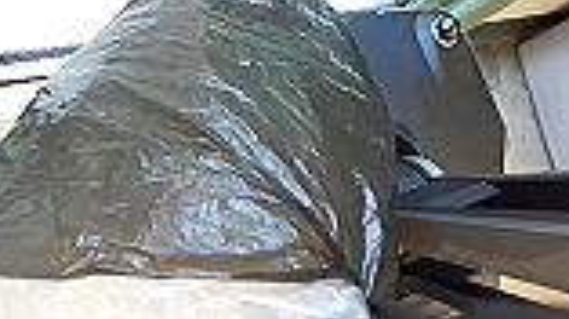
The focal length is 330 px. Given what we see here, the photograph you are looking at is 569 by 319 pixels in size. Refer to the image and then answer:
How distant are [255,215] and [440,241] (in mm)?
160

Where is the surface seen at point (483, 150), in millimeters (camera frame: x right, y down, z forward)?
(341, -15, 557)

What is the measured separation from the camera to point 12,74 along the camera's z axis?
2.163 feet

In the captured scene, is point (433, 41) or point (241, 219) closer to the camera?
point (241, 219)

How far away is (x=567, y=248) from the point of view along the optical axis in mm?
165

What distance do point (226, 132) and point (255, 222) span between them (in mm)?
41

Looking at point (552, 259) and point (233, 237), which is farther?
point (552, 259)

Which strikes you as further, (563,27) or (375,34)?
(563,27)

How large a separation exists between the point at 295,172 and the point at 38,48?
2.539 ft

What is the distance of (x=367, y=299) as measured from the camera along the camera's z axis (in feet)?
0.404

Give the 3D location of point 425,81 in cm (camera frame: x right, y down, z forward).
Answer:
(23.6, -13.0, 54.4)

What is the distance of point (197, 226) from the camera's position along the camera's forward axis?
0.118m

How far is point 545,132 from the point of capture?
1077mm

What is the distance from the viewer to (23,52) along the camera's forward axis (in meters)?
0.666

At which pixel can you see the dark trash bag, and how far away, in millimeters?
[204, 154], 130 millimeters

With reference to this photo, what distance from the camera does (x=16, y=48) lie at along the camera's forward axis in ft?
2.172

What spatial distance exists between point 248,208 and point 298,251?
24 mm

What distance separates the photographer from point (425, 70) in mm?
547
